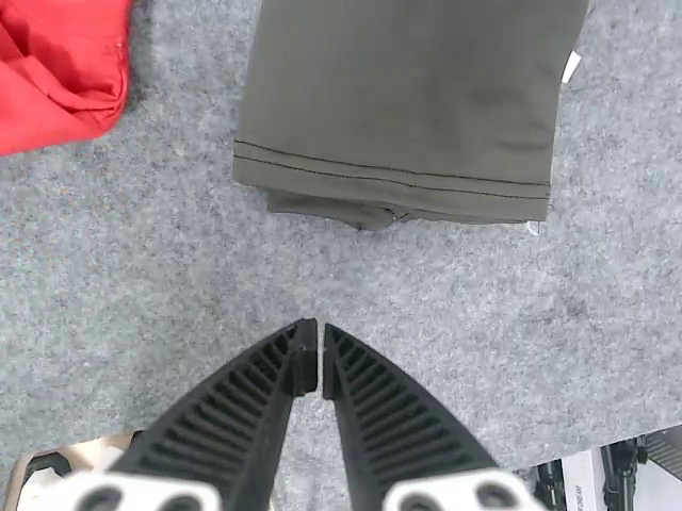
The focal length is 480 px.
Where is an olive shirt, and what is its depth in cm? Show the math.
Position in the image: (415, 106)
Edges: (239, 114), (555, 114)
Span in pixels = 555 − 239 = 316 px
Physical span ≈ 15.1 cm
Distance = focal length × physical span ÷ span in pixels = 480 × 15.1 ÷ 316 = 22.9 cm
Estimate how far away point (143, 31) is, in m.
0.228
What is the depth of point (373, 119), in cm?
23.4
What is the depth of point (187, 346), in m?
0.262
